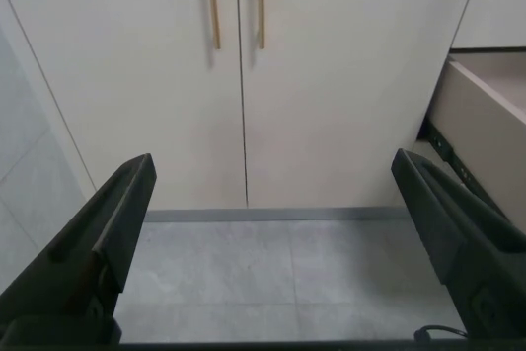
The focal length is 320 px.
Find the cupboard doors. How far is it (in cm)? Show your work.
Location: (332, 94)
Endpoints: (243, 100), (429, 100)
Span in pixels = 429 - 243 = 186 px
Real span ≈ 40.2 cm
Distance = focal length * real span / span in pixels = 320 * 40.2 / 186 = 69.2 cm
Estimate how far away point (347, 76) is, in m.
0.654
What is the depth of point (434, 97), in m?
0.703
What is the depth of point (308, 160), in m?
0.804
